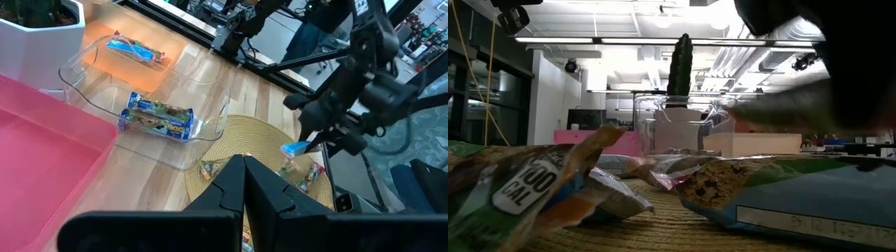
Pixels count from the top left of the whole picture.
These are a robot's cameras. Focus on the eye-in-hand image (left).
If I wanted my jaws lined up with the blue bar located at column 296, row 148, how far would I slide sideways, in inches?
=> right by 6 in
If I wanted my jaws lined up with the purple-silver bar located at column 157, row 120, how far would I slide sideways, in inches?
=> left by 6 in
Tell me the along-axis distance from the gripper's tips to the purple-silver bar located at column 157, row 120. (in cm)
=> 32 cm
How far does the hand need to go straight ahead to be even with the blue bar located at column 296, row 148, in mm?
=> 362 mm
